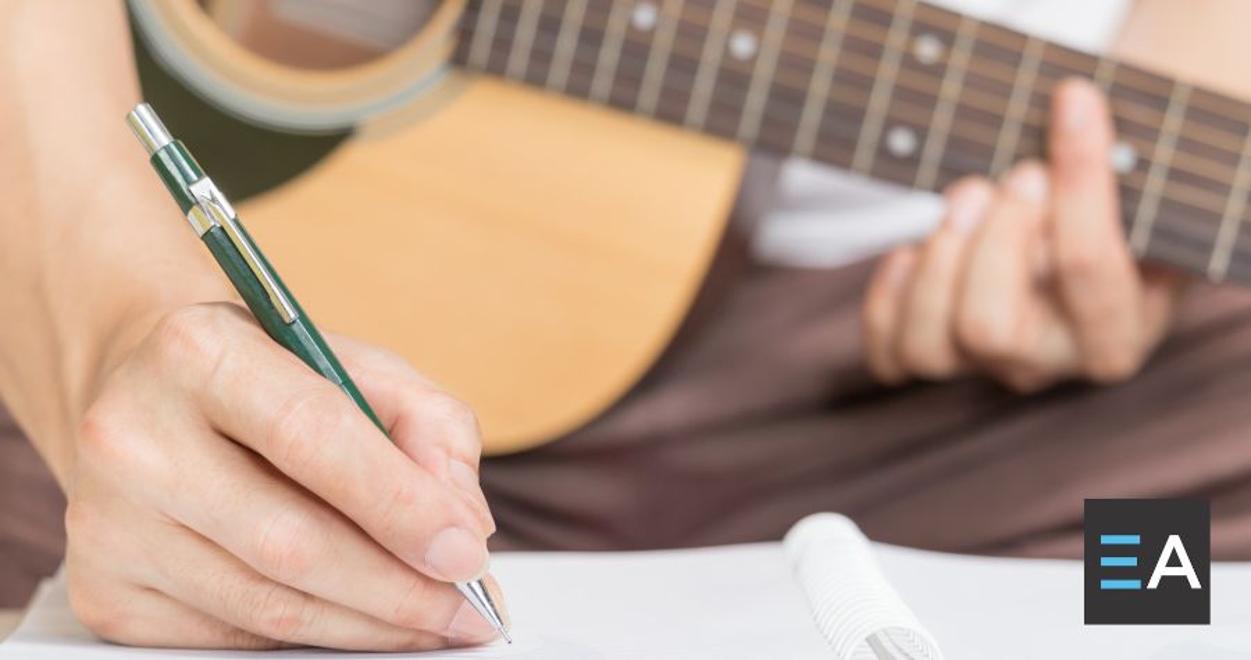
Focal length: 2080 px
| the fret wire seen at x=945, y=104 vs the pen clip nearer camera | the pen clip |
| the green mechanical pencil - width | 0.008 m |
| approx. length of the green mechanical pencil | 0.126 m |
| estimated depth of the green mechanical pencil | 0.403 m |
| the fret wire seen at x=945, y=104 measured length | 0.058 m |
